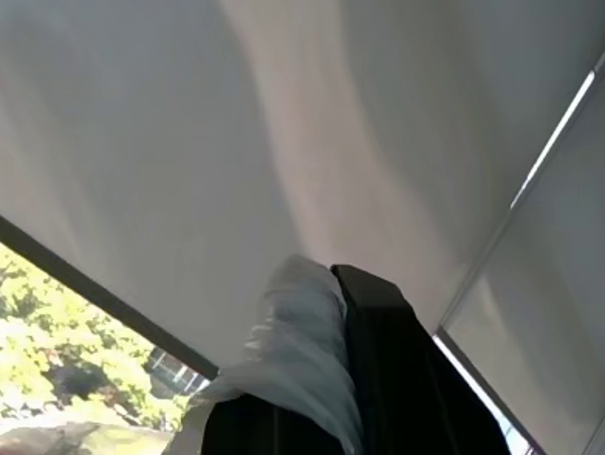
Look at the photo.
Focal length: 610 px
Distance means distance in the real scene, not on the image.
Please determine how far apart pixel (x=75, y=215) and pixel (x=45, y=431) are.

approx 286 mm

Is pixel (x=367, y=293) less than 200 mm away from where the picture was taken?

Yes

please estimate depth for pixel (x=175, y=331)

About 966 mm from the camera.

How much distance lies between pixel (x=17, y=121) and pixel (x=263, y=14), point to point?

Best guess: 380 mm.

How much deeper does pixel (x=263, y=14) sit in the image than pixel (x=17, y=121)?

by 180 mm

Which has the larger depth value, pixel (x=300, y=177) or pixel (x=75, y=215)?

Farther: pixel (x=300, y=177)

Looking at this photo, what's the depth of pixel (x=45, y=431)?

Roughly 629 mm from the viewpoint.

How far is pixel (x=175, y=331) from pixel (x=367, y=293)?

Straight line: 917 mm.

